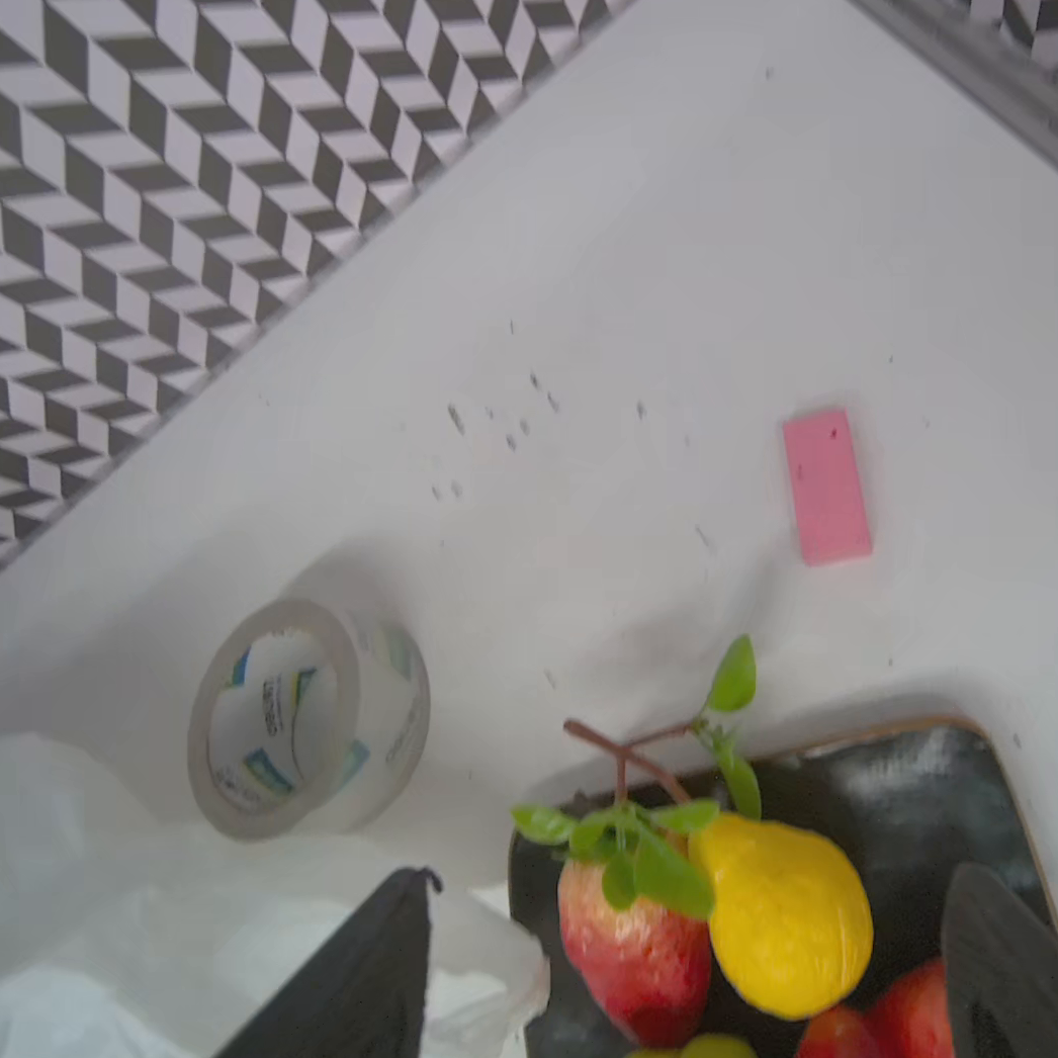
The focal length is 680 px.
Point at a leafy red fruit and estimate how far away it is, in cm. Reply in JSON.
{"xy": [634, 950], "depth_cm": 22.5}
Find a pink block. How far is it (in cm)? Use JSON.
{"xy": [826, 486], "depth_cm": 29.2}
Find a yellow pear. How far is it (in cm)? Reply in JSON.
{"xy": [783, 924], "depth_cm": 20.9}
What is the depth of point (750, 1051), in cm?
22.5
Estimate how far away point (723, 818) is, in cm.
23.2
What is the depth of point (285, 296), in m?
0.48
